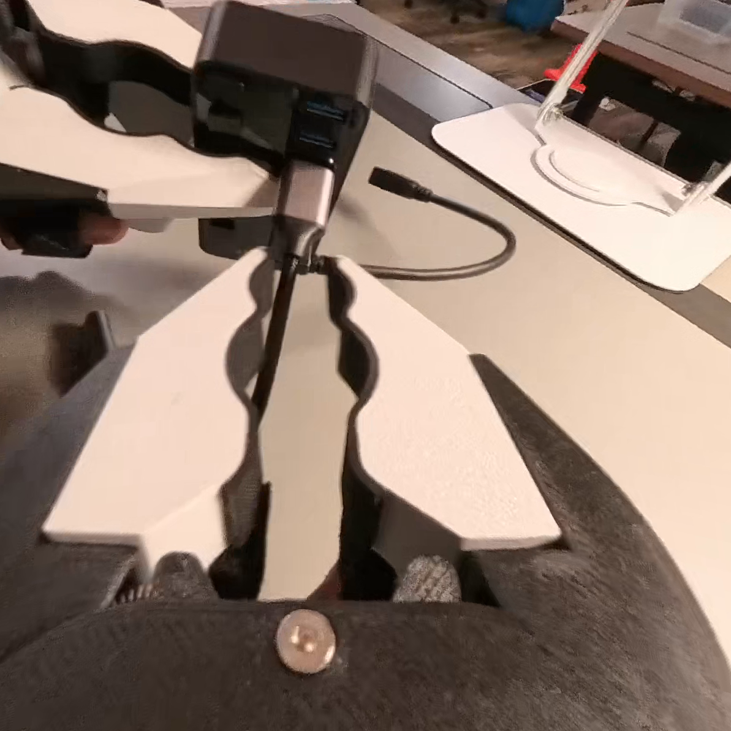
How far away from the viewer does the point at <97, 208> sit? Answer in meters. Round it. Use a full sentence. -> From the viewpoint of this photo, the point at <97, 208> is 0.13 m away.
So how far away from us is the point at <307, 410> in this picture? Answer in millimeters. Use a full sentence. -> The depth of the point at <307, 410> is 222 mm.
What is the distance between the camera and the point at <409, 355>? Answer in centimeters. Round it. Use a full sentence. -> In camera coordinates, the point at <409, 355> has a depth of 10 cm.
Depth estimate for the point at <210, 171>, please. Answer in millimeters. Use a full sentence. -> The point at <210, 171> appears at a camera distance of 138 mm.
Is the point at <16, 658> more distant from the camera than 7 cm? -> nope
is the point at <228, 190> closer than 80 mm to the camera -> nope
